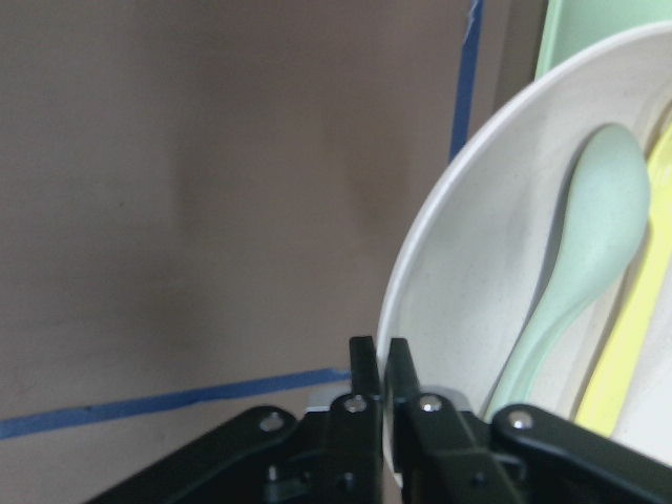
Is the spot at pixel column 227, row 183 more than 130 millimetres from where the picture was taken? True or false?
true
The spot at pixel column 594, row 207 or the spot at pixel column 613, row 347, which one's closer?
spot at pixel column 594, row 207
the depth at the spot at pixel column 506, row 286? In mm, please. Leave out the unit.
179
Quick check: how far is the spot at pixel column 506, row 286 from the spot at pixel column 594, row 207? In mm, please. Leave out the unit.
40
